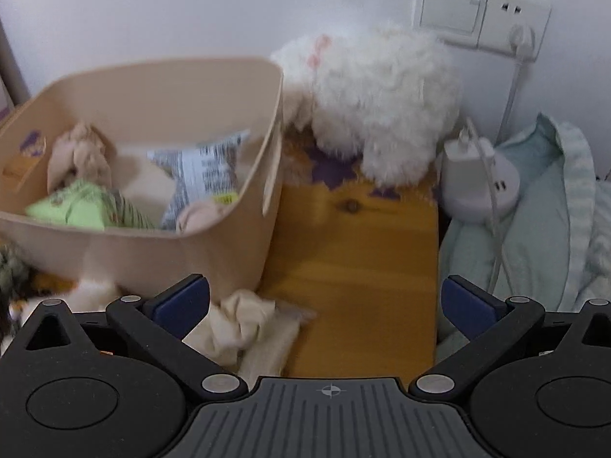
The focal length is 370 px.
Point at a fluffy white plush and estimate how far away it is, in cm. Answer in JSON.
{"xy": [372, 110], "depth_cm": 31.8}
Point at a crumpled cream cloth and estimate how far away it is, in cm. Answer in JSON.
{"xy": [246, 320], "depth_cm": 22.2}
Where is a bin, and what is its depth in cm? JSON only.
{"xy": [216, 256], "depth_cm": 21.6}
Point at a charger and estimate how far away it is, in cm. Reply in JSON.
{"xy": [474, 183], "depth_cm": 36.9}
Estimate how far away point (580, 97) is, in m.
0.42
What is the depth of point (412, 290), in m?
0.29
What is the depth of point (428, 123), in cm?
31.1
